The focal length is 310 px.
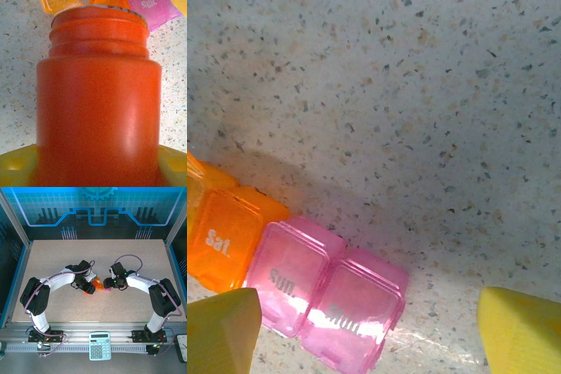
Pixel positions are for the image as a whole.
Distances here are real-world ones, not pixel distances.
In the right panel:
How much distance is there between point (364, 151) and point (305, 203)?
3.5 cm

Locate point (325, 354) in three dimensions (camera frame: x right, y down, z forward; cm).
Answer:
(-1.8, 6.1, 10.9)

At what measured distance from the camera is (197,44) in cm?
13.9

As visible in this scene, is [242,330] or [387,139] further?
[387,139]

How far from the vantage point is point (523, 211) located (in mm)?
110

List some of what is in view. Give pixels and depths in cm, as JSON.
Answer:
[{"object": "containers", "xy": [280, 273], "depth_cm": 11.0}]

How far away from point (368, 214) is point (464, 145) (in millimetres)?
46

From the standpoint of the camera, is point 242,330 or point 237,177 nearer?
point 242,330

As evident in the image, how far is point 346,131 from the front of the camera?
125mm

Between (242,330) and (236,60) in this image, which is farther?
(236,60)

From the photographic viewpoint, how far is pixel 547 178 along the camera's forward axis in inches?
4.24

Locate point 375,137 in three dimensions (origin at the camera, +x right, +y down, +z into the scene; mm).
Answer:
(1, -20, 122)

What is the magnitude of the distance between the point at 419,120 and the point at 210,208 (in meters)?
0.088

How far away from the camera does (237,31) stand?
134mm

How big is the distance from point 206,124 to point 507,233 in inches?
5.49

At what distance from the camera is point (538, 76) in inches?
4.18

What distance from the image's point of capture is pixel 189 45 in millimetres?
141

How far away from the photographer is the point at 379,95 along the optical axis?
0.120 meters
